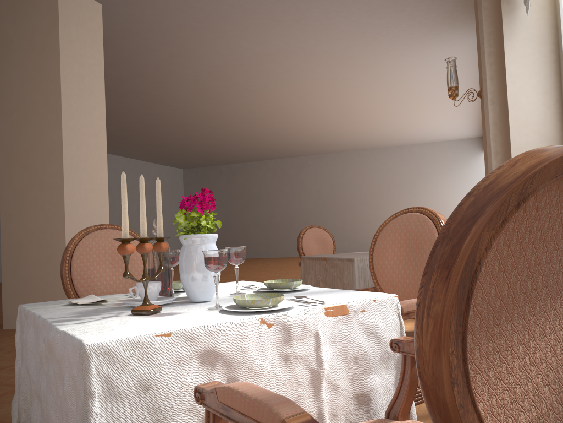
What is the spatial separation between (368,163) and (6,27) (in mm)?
14704

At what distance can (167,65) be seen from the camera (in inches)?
344

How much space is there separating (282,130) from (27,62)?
982 centimetres

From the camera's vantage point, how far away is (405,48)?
8.48m

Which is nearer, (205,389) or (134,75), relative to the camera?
(205,389)

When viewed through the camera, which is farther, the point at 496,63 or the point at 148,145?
the point at 148,145

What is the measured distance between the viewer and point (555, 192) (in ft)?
1.84

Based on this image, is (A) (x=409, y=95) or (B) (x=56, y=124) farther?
(A) (x=409, y=95)

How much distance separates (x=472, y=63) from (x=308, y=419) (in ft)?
33.0

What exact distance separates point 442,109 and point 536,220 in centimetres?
1338

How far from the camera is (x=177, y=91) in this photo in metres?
10.3

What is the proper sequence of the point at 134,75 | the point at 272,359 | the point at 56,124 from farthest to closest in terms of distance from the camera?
the point at 134,75
the point at 56,124
the point at 272,359

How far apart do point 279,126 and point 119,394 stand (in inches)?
532

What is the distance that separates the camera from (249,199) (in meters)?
20.3

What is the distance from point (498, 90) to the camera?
3753 millimetres

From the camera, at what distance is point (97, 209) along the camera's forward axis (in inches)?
212

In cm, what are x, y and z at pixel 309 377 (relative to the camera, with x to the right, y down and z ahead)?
(6, 35, 107)

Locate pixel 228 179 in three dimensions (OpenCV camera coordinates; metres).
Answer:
(-2.22, -1.59, 20.63)

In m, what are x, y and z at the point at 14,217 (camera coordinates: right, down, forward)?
(-2.84, 0.00, 5.18)

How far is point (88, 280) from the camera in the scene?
198 cm

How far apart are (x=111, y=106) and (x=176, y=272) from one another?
15.6ft

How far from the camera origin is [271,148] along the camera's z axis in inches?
691

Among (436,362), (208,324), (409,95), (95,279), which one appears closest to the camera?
(436,362)
